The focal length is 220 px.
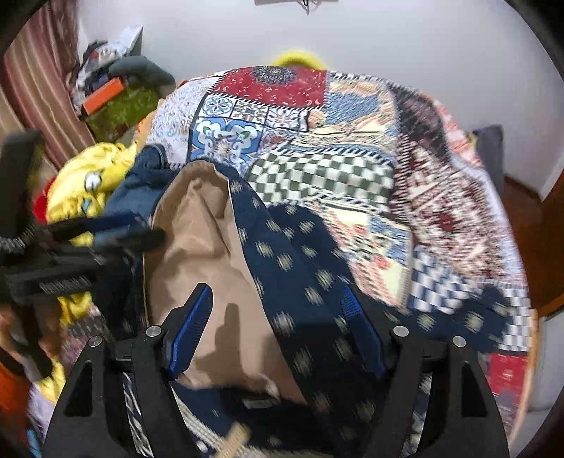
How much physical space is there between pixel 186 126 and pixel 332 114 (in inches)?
10.89

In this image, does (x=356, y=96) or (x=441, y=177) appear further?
(x=356, y=96)

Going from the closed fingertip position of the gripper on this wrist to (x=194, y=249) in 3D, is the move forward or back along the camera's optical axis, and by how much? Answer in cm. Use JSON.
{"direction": "forward", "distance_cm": 5.0}

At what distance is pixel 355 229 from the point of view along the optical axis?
0.655 ft

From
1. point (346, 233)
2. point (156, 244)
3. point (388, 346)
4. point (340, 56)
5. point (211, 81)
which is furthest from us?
point (340, 56)

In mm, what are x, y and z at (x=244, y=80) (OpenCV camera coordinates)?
(-69, -343, 395)

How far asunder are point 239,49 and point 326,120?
1038 millimetres

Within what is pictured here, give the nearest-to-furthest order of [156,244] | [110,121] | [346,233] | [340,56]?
[156,244] < [346,233] < [340,56] < [110,121]

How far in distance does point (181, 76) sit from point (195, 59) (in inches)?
7.23

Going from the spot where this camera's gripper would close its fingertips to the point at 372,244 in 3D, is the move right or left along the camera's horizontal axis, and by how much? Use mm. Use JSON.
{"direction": "right", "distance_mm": 90}

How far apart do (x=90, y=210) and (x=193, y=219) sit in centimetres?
27.5

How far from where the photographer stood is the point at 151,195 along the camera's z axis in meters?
0.338

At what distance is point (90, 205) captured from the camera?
0.287 metres

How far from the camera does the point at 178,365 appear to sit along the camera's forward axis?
2.49 inches

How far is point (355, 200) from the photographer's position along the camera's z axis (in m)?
0.244

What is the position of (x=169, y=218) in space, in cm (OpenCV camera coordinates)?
(-9.9, -1.4, 18.6)

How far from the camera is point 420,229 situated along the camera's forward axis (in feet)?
0.810

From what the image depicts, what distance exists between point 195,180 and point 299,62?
110.9cm

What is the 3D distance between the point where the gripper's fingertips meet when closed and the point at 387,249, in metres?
0.122

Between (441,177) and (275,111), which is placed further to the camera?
(275,111)

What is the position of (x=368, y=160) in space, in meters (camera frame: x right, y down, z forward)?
(0.124, -0.097, 0.260)

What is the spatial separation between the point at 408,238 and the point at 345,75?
0.445 metres

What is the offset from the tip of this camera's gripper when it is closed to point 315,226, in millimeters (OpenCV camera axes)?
(38, -44, 79)

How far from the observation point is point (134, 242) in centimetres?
13.5

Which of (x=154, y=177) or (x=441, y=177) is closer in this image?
(x=441, y=177)

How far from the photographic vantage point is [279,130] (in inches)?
14.27

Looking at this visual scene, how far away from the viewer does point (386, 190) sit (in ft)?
0.833
